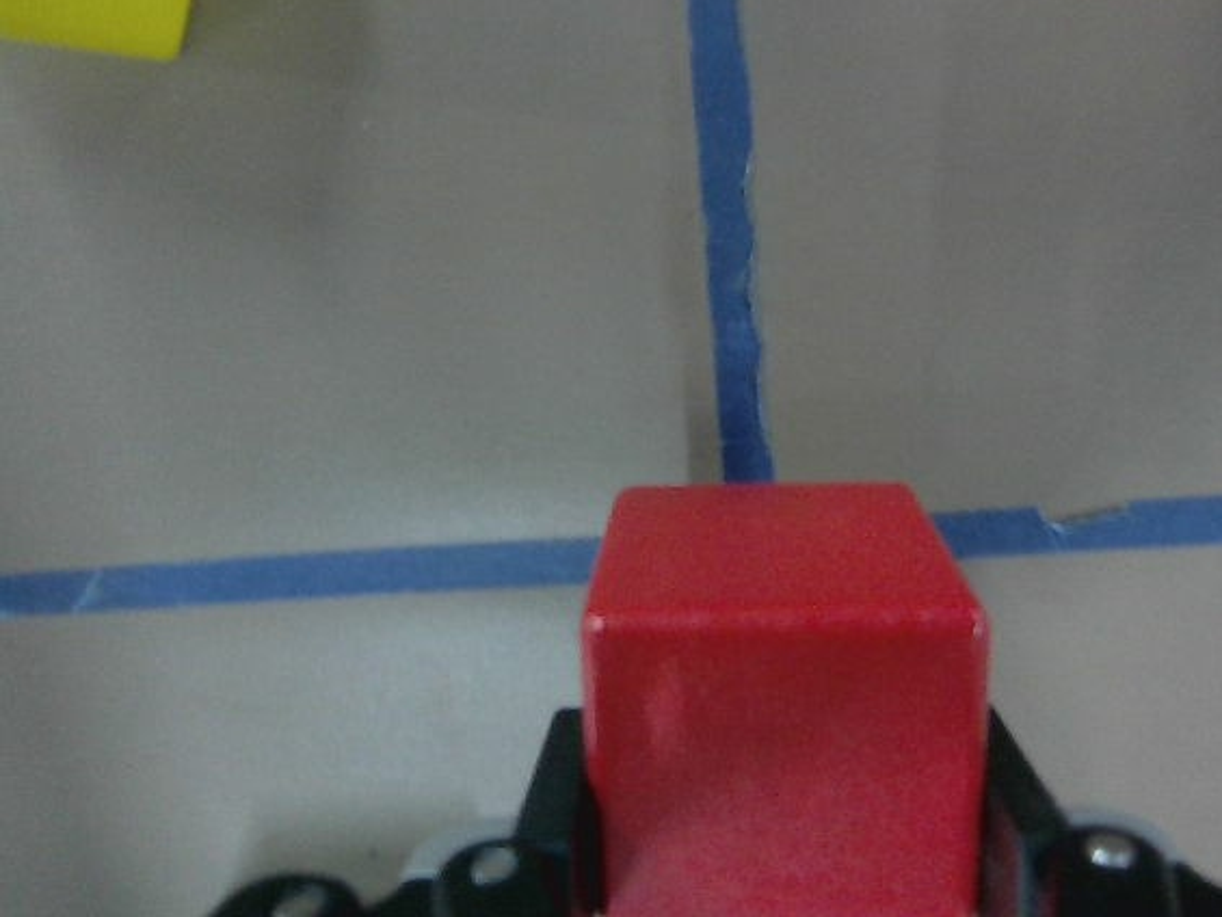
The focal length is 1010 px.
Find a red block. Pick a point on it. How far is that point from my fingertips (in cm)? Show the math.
Where the fingertips would meet: pixel (770, 760), depth ≈ 16.0 cm
Red block: pixel (786, 634), depth ≈ 12.0 cm
Ahead = object depth − fingertip depth = 12.0 − 16.0 = -4.0 cm
Right of the fingertips ≈ -0.1 cm
Down from the fingertips ≈ -3.0 cm
Straight-line distance = √(ahead² + right² + down²) = √((-4.0)² + (-0.1)² + (-3.0)²) = 5.0 cm
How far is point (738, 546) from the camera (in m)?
0.141
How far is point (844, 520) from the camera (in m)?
0.149
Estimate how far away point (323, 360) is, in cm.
19.3
